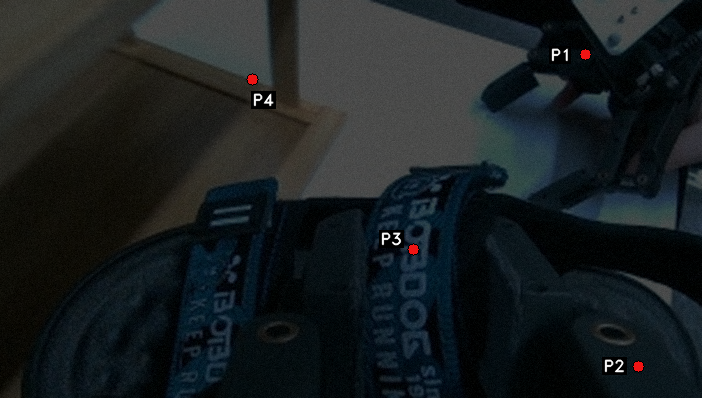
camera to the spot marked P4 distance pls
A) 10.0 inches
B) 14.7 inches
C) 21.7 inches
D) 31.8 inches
B) 14.7 inches
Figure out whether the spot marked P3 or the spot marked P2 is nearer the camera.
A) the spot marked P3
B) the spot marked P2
B) the spot marked P2
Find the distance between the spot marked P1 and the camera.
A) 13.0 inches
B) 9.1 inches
A) 13.0 inches
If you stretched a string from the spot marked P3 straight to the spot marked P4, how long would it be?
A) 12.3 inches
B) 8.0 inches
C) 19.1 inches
A) 12.3 inches
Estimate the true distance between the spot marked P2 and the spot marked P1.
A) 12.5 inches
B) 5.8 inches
A) 12.5 inches
